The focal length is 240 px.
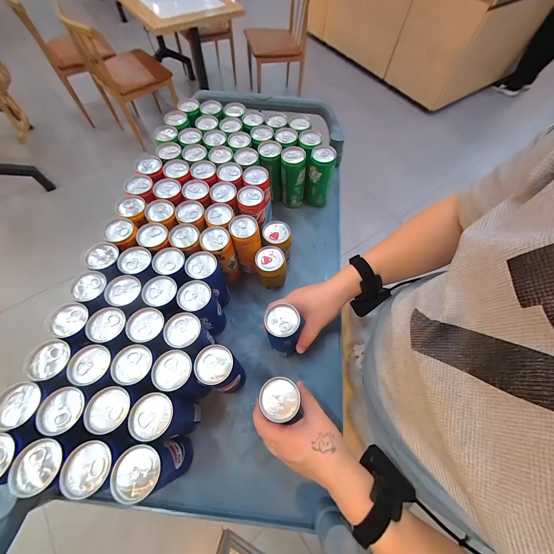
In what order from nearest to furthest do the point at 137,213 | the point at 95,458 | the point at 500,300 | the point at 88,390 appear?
1. the point at 500,300
2. the point at 95,458
3. the point at 88,390
4. the point at 137,213

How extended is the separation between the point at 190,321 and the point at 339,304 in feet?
0.78

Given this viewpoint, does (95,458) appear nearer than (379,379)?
Yes

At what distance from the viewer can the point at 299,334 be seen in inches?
16.34

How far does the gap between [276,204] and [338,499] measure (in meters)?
0.58

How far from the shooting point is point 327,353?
479 mm

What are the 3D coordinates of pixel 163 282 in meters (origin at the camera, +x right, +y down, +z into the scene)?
(-0.187, 0.009, 0.403)

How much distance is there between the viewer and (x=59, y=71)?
72.01 inches

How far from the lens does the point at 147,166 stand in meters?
0.52

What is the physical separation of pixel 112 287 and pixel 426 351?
1.483 ft

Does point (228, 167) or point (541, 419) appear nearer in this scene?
point (541, 419)

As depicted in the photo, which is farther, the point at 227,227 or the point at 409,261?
the point at 227,227

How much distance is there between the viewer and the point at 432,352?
26.1cm

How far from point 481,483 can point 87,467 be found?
395 millimetres

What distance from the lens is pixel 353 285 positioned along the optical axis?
39.8 centimetres

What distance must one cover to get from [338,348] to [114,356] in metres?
0.37

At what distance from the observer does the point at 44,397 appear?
1.050ft

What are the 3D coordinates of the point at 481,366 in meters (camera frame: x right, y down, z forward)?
(0.186, 0.081, 0.220)

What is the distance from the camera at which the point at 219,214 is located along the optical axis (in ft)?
1.54

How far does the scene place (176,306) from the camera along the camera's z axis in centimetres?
38.6

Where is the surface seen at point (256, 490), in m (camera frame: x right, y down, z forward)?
(-0.033, 0.333, 0.383)

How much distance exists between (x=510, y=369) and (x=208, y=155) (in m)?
0.58

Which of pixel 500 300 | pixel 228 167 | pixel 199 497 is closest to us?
pixel 500 300
